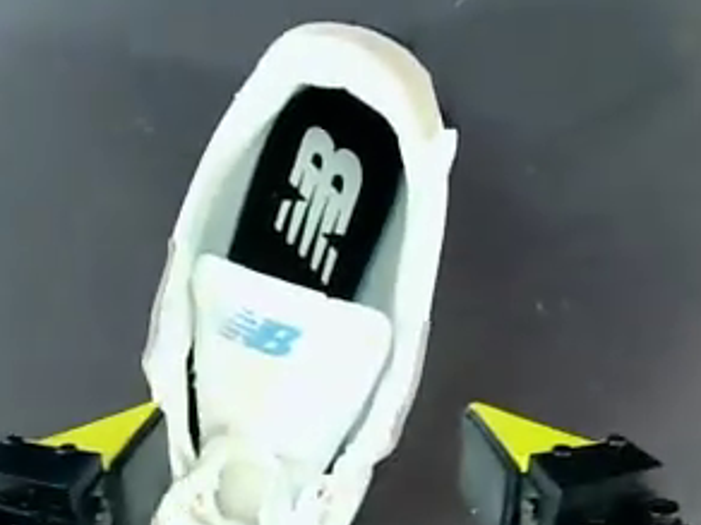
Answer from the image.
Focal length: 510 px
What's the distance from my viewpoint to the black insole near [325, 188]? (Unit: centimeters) Estimated at 20.5 cm.
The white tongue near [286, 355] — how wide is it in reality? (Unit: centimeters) 5.8 cm, roughly.
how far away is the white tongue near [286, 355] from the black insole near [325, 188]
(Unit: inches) It's about 3.0 in.
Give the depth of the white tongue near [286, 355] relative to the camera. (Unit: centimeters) Maybe 15.3 cm.
